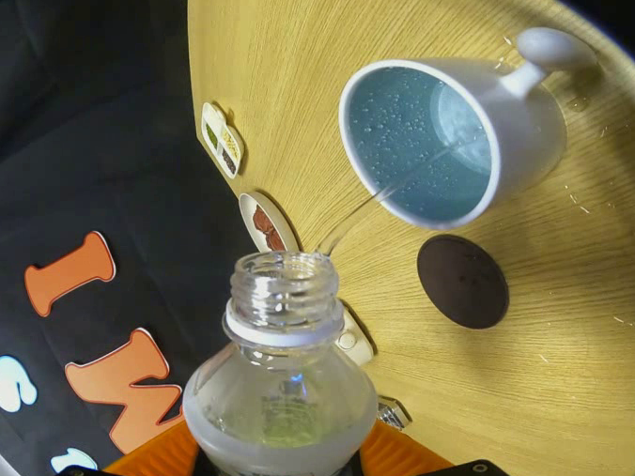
distance camera the point at [211, 208]
Answer in cm. Leave out the unit.
72.3

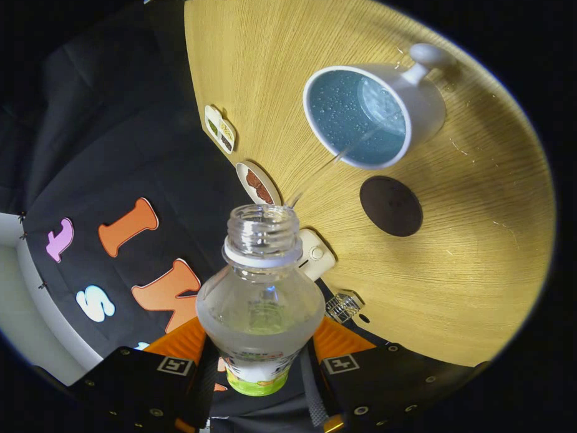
distance camera the dark coaster at [390, 206]
Answer in cm. Leave out the unit.
24.3

